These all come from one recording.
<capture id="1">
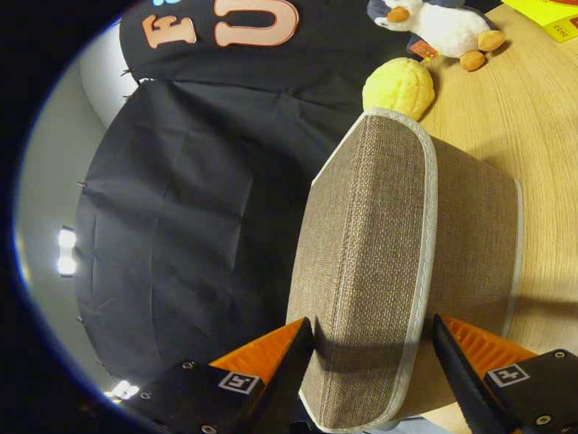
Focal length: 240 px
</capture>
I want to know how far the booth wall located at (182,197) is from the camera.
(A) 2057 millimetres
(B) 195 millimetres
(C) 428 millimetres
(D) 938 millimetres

D

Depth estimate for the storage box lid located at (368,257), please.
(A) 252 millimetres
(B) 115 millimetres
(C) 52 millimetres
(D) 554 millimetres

B

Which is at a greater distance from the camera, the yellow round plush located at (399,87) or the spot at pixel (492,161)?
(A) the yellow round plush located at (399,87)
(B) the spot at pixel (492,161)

A

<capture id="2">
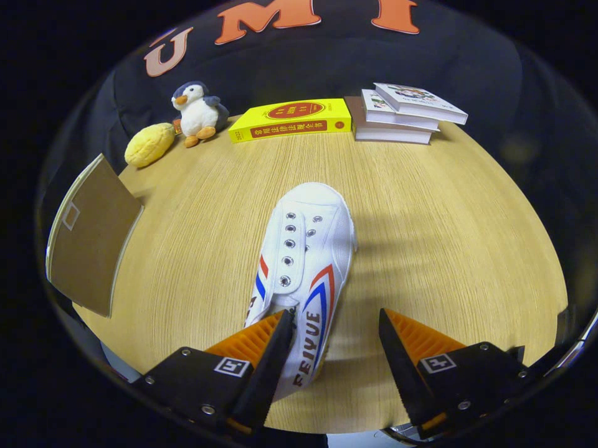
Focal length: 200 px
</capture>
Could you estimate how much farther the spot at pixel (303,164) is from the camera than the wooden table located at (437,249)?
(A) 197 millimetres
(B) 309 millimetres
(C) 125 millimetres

C

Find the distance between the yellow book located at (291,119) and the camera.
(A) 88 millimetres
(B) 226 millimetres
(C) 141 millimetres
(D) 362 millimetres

D

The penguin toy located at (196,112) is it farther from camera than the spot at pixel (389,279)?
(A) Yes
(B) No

A

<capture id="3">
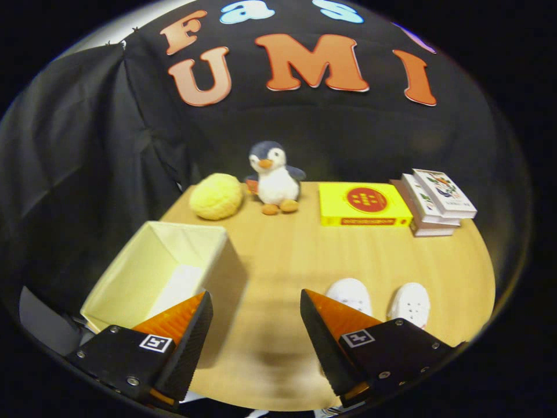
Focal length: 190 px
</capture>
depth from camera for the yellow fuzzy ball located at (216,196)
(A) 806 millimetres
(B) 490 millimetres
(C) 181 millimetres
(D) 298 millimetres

B

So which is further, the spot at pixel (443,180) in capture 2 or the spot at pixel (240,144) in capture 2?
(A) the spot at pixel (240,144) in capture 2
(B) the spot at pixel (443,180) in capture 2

A

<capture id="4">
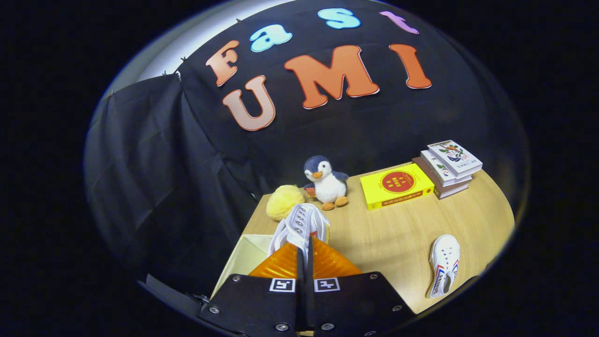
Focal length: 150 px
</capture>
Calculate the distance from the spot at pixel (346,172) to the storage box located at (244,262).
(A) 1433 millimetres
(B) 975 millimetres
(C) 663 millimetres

C

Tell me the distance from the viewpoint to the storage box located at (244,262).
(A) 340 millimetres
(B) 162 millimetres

A

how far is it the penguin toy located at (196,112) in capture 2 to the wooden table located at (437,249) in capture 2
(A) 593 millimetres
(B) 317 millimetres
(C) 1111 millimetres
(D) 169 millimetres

A

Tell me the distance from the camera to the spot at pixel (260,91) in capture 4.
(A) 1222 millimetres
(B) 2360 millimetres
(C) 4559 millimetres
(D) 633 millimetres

D

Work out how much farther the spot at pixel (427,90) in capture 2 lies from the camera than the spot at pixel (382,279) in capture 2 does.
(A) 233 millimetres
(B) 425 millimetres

A

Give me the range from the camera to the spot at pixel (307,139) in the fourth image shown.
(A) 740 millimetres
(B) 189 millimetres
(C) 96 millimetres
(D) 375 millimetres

A

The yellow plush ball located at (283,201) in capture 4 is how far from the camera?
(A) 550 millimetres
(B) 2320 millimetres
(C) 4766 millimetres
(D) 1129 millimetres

A

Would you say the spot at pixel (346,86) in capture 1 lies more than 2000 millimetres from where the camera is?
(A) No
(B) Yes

A

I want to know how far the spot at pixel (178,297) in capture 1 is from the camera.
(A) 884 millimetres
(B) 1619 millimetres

A

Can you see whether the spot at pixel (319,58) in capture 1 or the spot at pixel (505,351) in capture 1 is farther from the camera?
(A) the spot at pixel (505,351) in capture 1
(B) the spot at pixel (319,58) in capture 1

B

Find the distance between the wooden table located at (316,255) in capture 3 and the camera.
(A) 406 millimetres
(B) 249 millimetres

A

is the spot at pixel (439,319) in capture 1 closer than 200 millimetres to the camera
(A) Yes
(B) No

A

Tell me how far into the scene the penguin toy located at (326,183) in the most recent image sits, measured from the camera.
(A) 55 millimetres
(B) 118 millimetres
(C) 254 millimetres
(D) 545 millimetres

D

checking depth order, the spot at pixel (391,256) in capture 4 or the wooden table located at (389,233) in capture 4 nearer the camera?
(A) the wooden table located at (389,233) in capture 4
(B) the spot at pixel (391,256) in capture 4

B

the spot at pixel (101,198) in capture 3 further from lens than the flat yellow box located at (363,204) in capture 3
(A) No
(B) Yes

B

